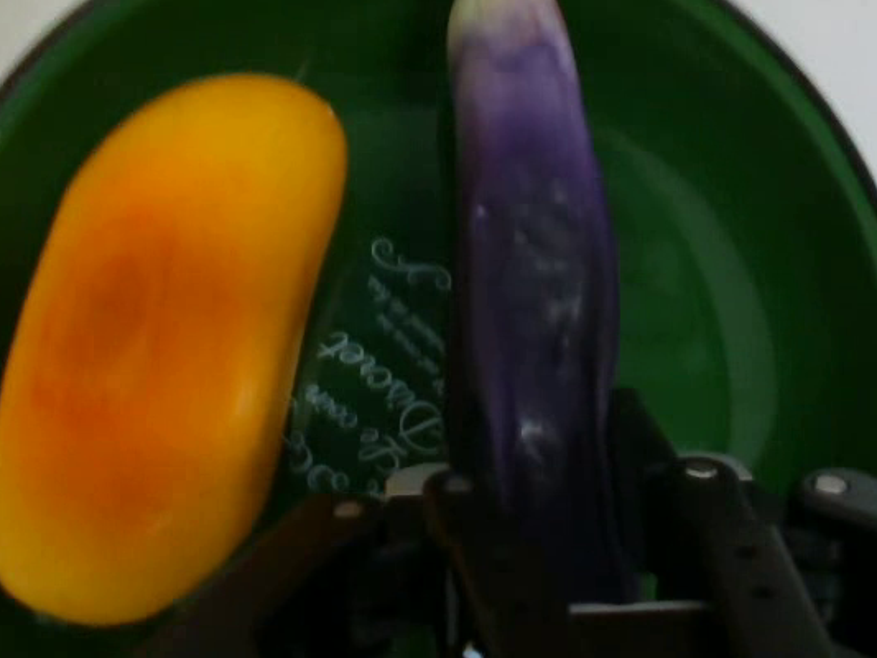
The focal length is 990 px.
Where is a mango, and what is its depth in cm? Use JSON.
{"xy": [132, 454], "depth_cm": 19.3}
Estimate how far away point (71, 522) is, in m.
0.194
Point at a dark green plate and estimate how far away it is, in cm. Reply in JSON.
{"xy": [765, 344], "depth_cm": 23.4}
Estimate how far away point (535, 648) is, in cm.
10.0
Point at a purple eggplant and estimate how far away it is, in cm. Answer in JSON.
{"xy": [535, 249], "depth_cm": 17.3}
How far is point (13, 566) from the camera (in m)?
0.200
